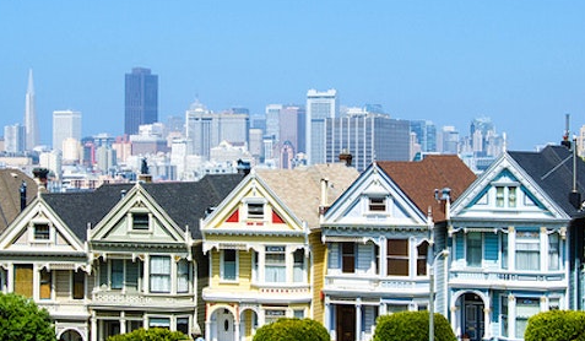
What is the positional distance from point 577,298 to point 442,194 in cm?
685

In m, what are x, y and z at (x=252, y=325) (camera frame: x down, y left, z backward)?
(6.22, 1.62, -56.31)

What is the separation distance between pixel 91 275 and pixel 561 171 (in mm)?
19940

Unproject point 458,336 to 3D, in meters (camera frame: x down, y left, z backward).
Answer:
(6.44, -6.41, -54.31)

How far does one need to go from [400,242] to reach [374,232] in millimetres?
1066

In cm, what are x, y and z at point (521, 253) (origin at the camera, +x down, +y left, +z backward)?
(312, -865, -5290)

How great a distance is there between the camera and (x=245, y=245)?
56.0 meters

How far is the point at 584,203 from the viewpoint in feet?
172

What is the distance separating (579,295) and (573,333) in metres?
5.40

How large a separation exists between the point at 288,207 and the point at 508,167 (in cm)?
879

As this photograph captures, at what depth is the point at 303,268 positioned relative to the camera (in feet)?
182

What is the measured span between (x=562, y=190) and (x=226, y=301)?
45.9 feet

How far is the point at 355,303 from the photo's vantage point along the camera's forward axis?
54720 millimetres

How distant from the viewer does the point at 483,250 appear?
5366cm

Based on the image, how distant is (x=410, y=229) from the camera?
2118 inches

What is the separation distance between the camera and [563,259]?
173 ft

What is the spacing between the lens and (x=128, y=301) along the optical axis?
5794cm

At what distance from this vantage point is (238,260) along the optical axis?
186 ft
